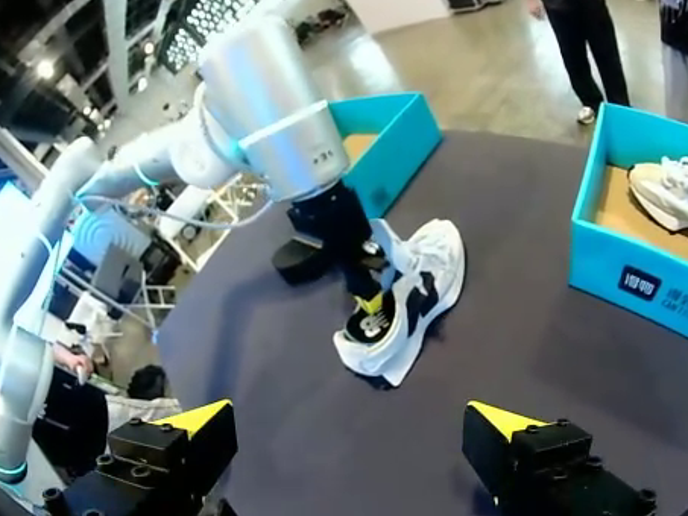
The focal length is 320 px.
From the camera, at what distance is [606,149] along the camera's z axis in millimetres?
410

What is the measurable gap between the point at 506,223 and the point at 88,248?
3531mm

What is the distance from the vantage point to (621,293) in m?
0.303

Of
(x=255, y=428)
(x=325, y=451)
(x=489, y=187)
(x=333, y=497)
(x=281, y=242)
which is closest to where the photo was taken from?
(x=333, y=497)

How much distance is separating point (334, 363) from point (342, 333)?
0.447 ft

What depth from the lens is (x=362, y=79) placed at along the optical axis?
367.2 centimetres

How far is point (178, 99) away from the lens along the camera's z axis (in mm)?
6080

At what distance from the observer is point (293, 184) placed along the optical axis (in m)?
0.303

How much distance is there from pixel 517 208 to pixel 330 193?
0.373 m

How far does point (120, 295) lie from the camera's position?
2.276 m

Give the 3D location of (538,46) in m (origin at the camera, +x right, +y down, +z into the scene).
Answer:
(1.976, -2.291, 2.332)

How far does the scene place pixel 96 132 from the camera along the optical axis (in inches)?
202.37

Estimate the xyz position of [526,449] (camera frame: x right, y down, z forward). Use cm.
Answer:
(4.7, 4.8, 6.2)

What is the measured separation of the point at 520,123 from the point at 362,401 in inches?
82.84

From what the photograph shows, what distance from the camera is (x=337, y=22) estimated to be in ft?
19.252

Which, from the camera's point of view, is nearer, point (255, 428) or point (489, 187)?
point (255, 428)

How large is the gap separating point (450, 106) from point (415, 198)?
82.97 inches

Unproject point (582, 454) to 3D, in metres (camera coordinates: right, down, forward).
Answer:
(0.065, 0.051, 0.056)

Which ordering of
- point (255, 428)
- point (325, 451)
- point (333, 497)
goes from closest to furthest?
point (333, 497) → point (325, 451) → point (255, 428)

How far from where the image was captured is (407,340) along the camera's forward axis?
44.2 centimetres

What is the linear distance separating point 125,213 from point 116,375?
1.938 metres

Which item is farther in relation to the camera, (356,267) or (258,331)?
(258,331)
